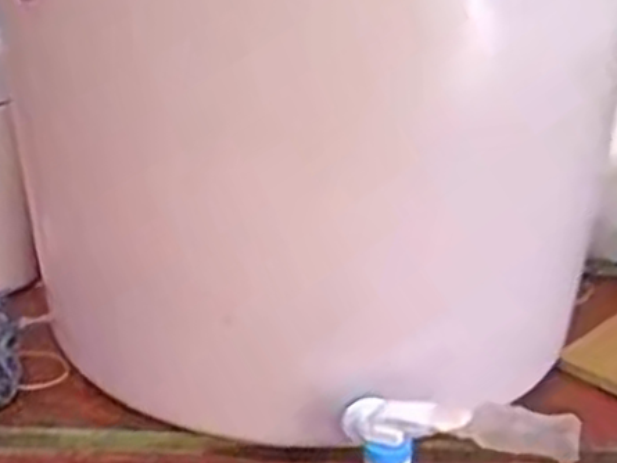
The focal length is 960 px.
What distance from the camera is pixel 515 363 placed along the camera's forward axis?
0.92 metres

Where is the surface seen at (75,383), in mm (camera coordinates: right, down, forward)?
(-154, 101, 632)

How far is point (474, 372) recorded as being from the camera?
3.067 ft

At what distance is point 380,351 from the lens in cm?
95.0

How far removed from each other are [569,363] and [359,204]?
0.929 feet

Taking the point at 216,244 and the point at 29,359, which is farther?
the point at 216,244

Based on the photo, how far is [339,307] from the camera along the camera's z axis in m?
0.94

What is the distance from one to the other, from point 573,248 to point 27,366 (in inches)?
17.43

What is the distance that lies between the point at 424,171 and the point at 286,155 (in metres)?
0.14

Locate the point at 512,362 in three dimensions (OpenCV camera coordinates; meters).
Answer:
(0.191, 0.123, 0.920)

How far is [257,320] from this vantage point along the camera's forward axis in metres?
0.99

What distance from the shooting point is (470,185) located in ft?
2.62

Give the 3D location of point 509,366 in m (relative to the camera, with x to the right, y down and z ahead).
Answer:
(0.190, 0.128, 0.925)

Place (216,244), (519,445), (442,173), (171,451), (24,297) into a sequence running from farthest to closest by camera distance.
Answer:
(216,244) > (442,173) > (24,297) > (171,451) > (519,445)

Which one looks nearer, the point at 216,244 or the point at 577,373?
the point at 577,373

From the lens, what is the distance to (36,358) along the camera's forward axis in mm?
647

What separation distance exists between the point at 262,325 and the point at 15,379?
0.40 meters

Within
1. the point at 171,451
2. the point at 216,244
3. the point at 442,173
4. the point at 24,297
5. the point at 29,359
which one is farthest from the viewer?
the point at 216,244

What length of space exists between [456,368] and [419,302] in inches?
3.16

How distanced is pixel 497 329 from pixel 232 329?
274 millimetres

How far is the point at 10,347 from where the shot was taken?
631 mm

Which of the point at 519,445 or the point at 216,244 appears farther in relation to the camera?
the point at 216,244

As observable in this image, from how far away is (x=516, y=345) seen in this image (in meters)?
0.90
